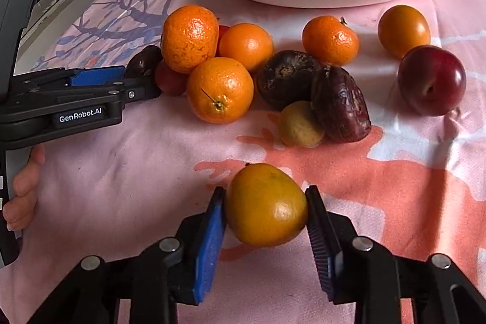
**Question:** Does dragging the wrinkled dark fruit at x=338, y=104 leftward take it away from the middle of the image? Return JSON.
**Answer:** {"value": "no"}

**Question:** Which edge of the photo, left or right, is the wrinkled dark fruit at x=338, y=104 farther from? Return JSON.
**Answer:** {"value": "left"}

